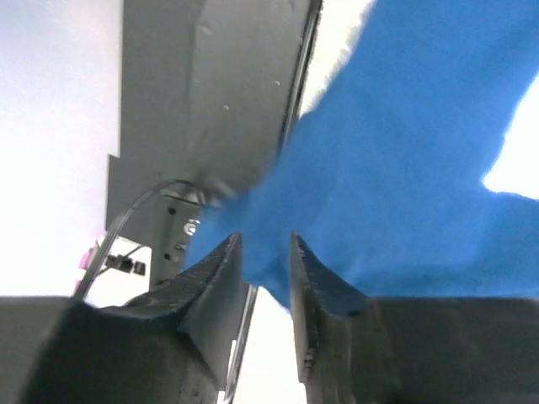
**Check whether the blue cloth @ <375, 178> lies right of the TCP.**
Yep

**Along the direction of approach, how far does the blue cloth @ <375, 178> lie ahead of the tips? Answer in a sentence.**
In the gripper's forward direction, the gap from the tips to the blue cloth @ <375, 178> measures 6.5 cm.

